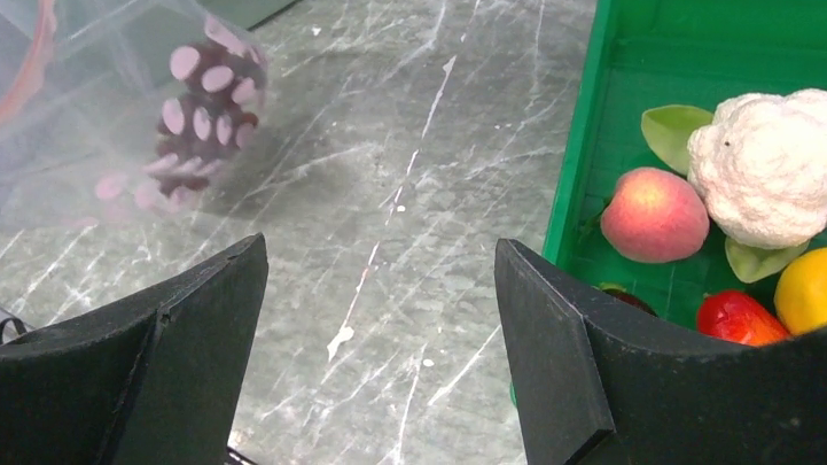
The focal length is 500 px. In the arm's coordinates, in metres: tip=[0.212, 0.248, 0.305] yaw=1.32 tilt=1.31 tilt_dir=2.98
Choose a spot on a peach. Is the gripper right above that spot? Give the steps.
Peach: at (656, 217)
Where the gripper would land: (502, 351)
Error right in the image ≈ 0.122 m
Error up in the image ≈ 0.080 m
Image right, in the arm's axes = (cos(yaw), sin(yaw)) = (cos(1.32), sin(1.32)) = (0.248, 0.969)
Image up, in the arm's axes = (-sin(yaw), cos(yaw)) = (-0.969, 0.248)
Move = error right × image right + error up × image up = 0.122 × (0.248, 0.969) + 0.080 × (-0.969, 0.248) = (-0.047, 0.138) m
Goal = tip + move = (0.212, 0.248) + (-0.047, 0.138) = (0.165, 0.386) m
Length of the move = √((-0.047)² + 0.138²) = 0.146 m
Lined up (within 0.02 m)? 0.146 ≥ 0.02, so no
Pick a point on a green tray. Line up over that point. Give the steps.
Green tray: at (696, 45)
Where the gripper would land: (502, 351)
Error right in the image ≈ 0.199 m
Error up in the image ≈ 0.263 m
Image right, in the arm's axes = (cos(yaw), sin(yaw)) = (cos(1.32), sin(1.32)) = (0.248, 0.969)
Image up, in the arm's axes = (-sin(yaw), cos(yaw)) = (-0.969, 0.248)
Move = error right × image right + error up × image up = 0.199 × (0.248, 0.969) + 0.263 × (-0.969, 0.248) = (-0.205, 0.258) m
Goal = tip + move = (0.212, 0.248) + (-0.205, 0.258) = (0.007, 0.506) m
Length of the move = √((-0.205)² + 0.258²) = 0.330 m
Already lined up (within 0.02 m)? 0.330 ≥ 0.02, so no
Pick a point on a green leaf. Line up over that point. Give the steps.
Green leaf: at (669, 123)
Where the gripper would land: (502, 351)
Error right in the image ≈ 0.154 m
Error up in the image ≈ 0.172 m
Image right, in the arm's axes = (cos(yaw), sin(yaw)) = (cos(1.32), sin(1.32)) = (0.248, 0.969)
Image up, in the arm's axes = (-sin(yaw), cos(yaw)) = (-0.969, 0.248)
Move = error right × image right + error up × image up = 0.154 × (0.248, 0.969) + 0.172 × (-0.969, 0.248) = (-0.128, 0.192) m
Goal = tip + move = (0.212, 0.248) + (-0.128, 0.192) = (0.084, 0.440) m
Length of the move = √((-0.128)² + 0.192²) = 0.231 m
Already lined up (within 0.02 m)? 0.231 ≥ 0.02, so no
